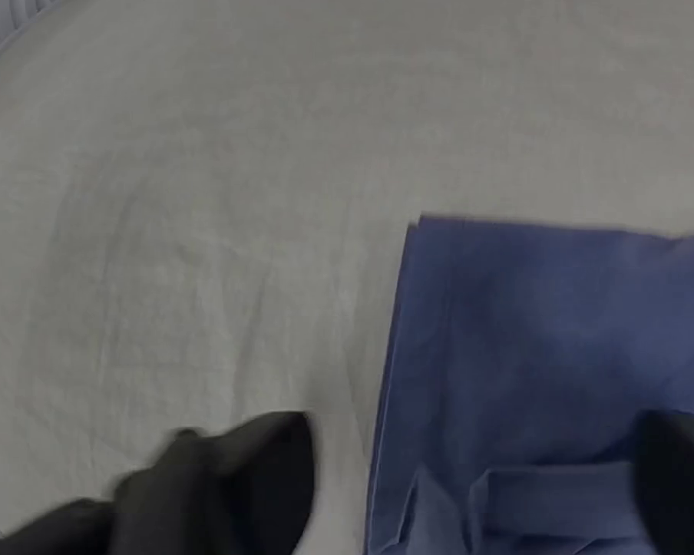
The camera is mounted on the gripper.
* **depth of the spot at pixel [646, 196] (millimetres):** 180
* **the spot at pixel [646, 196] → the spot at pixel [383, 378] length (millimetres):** 158
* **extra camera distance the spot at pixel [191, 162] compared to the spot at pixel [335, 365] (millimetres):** 87
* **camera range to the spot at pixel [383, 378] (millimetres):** 172
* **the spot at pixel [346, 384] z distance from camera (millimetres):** 177
